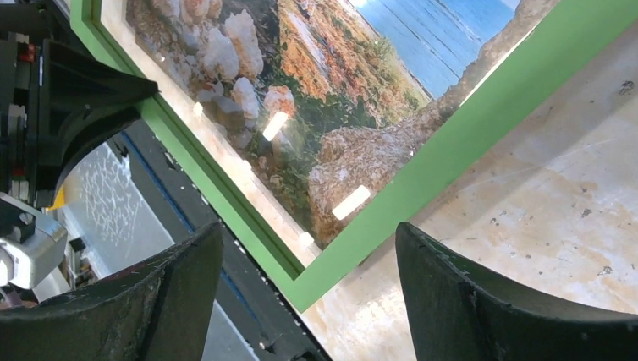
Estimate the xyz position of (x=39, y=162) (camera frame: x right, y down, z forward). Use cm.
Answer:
(-16.7, -1.1, 21.5)

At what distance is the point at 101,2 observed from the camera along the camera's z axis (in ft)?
1.165

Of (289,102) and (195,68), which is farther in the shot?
(195,68)

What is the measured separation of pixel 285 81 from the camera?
24.8 centimetres

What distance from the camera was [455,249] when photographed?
0.706ft

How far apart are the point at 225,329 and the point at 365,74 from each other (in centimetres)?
38.5

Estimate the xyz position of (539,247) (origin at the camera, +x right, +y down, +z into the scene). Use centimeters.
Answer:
(11.2, 3.4, 18.4)

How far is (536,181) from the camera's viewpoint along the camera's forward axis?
17.4 cm

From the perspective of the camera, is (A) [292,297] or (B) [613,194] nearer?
(B) [613,194]

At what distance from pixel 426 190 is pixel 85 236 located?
2.578ft

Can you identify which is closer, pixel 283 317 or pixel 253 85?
pixel 253 85

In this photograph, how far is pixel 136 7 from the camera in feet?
1.076

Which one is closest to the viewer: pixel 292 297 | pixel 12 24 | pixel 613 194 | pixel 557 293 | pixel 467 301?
pixel 467 301

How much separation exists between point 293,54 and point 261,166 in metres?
0.096

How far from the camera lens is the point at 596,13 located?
129 millimetres

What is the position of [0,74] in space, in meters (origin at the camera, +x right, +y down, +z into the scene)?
(-0.184, -0.061, 0.208)

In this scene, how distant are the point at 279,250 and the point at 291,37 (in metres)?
0.165

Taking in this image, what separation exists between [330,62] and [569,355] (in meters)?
0.196

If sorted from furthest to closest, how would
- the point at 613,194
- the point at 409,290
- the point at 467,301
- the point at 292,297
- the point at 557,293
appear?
the point at 292,297 → the point at 557,293 → the point at 613,194 → the point at 409,290 → the point at 467,301

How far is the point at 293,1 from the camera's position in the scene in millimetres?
221

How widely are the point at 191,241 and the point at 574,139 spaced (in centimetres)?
16.2

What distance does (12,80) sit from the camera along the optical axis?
210 millimetres

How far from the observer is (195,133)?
1.103 feet
